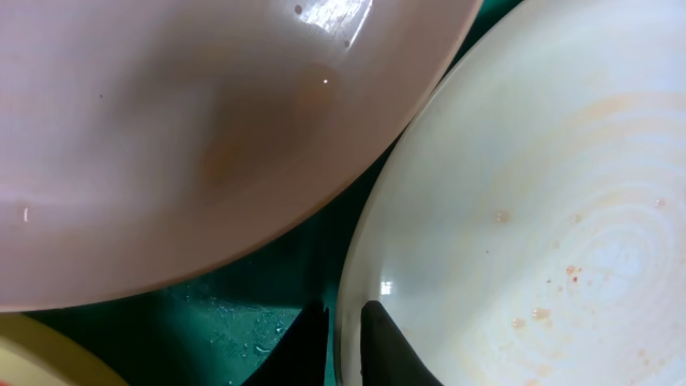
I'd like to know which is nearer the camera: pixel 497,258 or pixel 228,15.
pixel 228,15

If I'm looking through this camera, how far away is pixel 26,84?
3.0 inches

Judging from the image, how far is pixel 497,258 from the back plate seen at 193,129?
3.6 inches

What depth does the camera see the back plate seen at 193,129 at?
3.3 inches

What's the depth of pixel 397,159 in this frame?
3.6 inches

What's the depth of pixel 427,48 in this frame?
2.9 inches

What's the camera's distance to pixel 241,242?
2.9 inches

